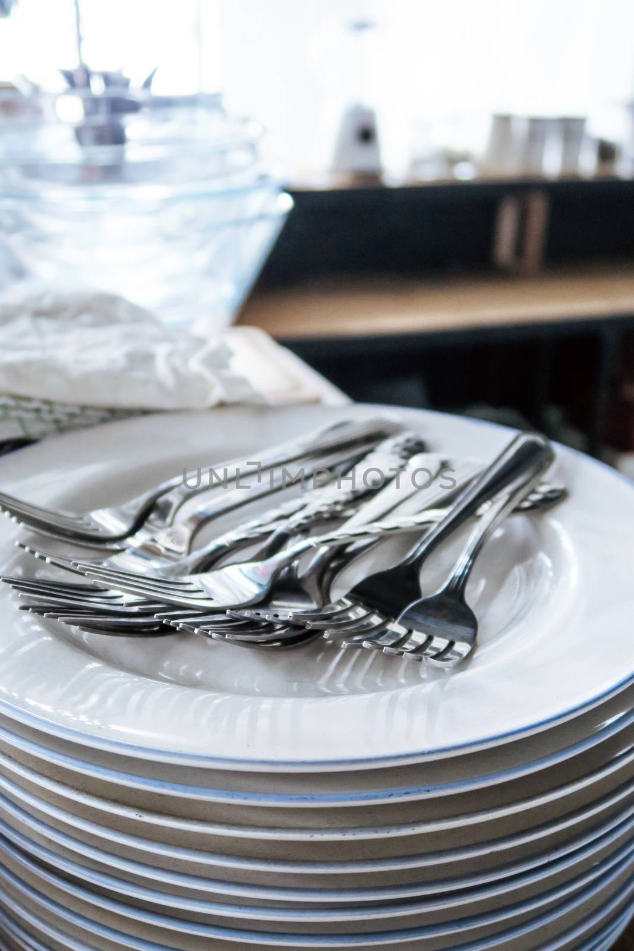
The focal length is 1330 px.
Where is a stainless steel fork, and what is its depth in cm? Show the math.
Pixel: (239, 575)
Edges: (85, 575), (425, 524)
Apparent span = sqrt((425 - 85)^2 + (575 - 524)^2) = 344 px
Physical span: about 13.9 cm
Depth = focal length * physical span / apparent span = 1330 * 13.9 / 344 = 53.7 cm
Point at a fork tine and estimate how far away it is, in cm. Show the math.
Pixel: (128, 575)
Edges: (73, 564), (190, 586)
Apparent span = sqrt((190 - 73)^2 + (586 - 564)^2) = 119 px
Physical span: about 4.7 cm
Depth = focal length * physical span / apparent span = 1330 * 4.7 / 119 = 52.5 cm
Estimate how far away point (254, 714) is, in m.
0.457
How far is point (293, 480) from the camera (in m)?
0.672
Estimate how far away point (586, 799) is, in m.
0.460
